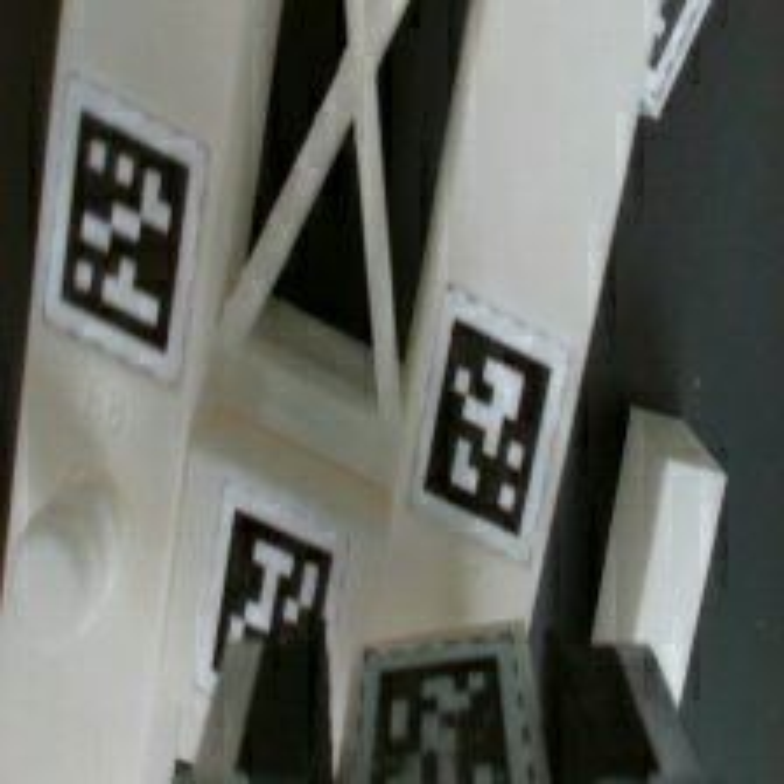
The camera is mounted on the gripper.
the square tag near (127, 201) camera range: 5.2in
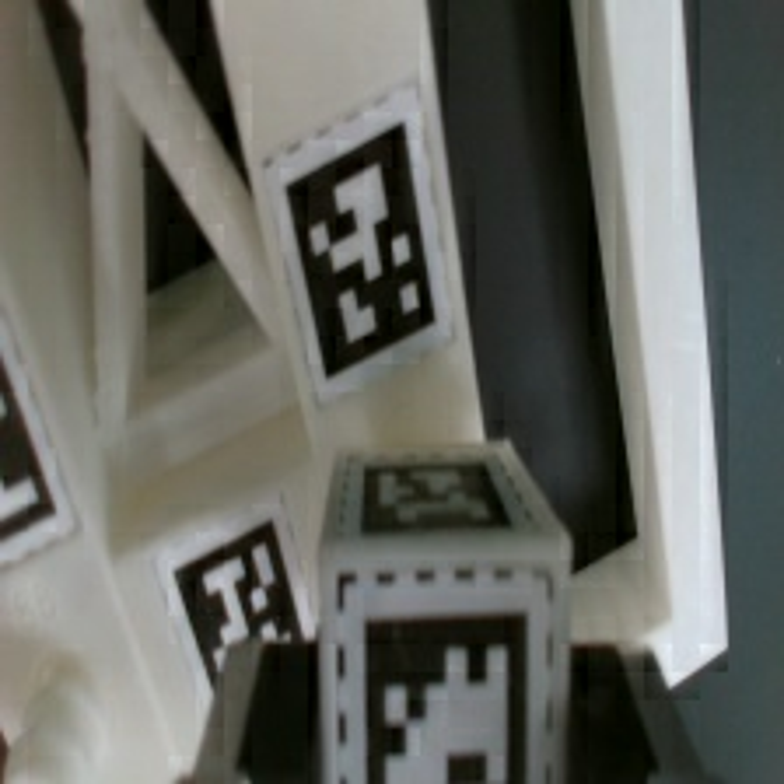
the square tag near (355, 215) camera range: 3.5in
